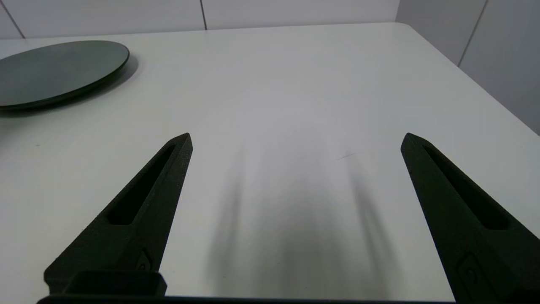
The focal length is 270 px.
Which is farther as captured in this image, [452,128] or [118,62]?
[118,62]

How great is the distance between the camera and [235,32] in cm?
54.9

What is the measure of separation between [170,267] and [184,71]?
1.033ft

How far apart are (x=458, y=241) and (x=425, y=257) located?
123 mm

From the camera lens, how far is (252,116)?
32.8cm

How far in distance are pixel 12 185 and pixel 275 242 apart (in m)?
0.254

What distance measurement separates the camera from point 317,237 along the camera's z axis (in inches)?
8.19

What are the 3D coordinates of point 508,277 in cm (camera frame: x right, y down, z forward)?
(6.2, 3.2, 7.0)

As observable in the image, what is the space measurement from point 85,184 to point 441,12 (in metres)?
0.593

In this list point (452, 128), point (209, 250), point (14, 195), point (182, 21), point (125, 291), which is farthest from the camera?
point (182, 21)

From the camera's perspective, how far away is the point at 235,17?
1.812ft

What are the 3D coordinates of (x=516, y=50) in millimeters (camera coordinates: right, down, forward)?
(385, -161, 425)

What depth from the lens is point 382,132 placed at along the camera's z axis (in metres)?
0.299

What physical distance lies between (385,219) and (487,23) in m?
0.406

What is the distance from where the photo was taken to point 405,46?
468 millimetres

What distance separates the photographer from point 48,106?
35.2 cm

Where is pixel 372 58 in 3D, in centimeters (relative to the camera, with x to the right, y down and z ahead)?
(16.4, -15.2, 43.6)

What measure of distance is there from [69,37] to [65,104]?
29.9 cm

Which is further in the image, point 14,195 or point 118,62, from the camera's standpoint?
point 118,62

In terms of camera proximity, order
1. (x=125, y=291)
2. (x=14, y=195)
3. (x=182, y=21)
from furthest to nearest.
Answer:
(x=182, y=21)
(x=14, y=195)
(x=125, y=291)

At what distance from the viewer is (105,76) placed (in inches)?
14.50

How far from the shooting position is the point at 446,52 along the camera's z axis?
1.621 ft
